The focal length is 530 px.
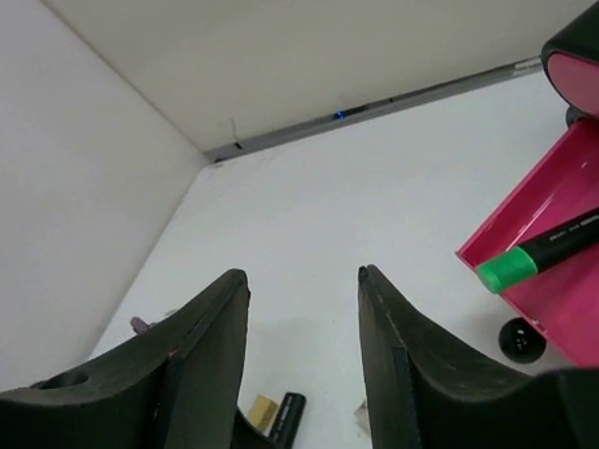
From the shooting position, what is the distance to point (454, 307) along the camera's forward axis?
47.5 cm

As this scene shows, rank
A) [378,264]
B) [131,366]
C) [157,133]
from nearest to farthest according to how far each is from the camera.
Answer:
[131,366] → [378,264] → [157,133]

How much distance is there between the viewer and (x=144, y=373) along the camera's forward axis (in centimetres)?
7.8

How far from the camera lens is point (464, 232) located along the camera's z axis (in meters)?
0.53

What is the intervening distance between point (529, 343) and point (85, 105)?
789 mm

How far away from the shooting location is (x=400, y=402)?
0.07 meters

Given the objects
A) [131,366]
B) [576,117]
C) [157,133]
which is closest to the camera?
[131,366]

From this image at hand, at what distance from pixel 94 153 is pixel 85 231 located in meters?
0.13

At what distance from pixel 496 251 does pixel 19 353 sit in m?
0.68

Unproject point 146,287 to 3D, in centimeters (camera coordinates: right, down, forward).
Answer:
(-24.5, 10.1, 86.3)

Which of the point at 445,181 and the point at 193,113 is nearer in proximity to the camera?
the point at 445,181

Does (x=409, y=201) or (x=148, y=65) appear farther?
(x=148, y=65)

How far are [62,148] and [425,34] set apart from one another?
57.9cm

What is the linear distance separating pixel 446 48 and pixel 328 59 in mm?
172

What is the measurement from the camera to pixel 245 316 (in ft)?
0.48

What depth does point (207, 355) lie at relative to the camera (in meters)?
0.10

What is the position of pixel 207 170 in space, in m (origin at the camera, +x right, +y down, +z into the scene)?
(-0.176, -0.103, 1.021)

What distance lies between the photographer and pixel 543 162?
383 mm

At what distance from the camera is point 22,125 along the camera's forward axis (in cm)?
80.5

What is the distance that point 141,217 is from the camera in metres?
0.94

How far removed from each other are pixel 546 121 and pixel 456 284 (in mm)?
216

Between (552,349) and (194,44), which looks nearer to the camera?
(552,349)

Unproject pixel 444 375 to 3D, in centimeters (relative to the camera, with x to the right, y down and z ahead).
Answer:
(2.0, 2.1, 7.3)
